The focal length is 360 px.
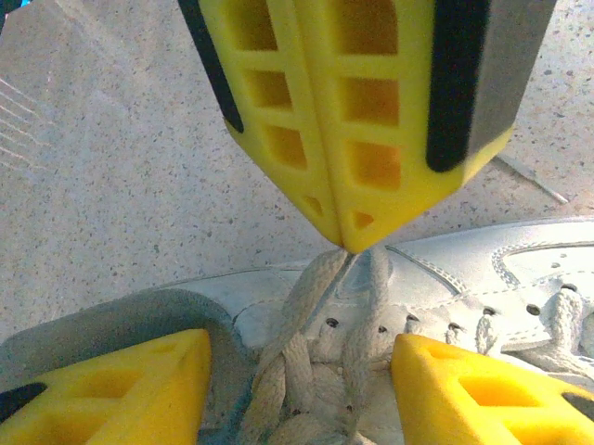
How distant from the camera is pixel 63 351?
13.0 cm

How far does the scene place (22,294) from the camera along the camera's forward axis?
0.959 feet

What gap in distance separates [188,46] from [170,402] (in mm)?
330

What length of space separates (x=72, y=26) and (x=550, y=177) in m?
0.501

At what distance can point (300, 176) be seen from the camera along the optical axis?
2.91 inches

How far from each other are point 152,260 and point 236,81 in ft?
0.716

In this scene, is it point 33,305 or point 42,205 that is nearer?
point 33,305

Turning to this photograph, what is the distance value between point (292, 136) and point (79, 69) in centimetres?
40.9

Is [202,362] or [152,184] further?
[152,184]

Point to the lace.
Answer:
(306, 307)

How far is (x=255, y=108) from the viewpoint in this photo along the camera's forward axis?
68 millimetres

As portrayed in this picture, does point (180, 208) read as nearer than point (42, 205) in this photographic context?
Yes

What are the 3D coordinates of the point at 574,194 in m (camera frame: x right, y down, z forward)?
(0.137, -0.014, 0.177)

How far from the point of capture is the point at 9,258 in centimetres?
31.4

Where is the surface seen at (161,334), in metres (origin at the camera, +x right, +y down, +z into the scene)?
(-0.054, 0.044, 0.142)

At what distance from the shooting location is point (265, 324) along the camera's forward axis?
0.101m

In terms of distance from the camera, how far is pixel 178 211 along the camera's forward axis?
10.37 inches

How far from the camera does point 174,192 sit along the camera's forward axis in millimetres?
271
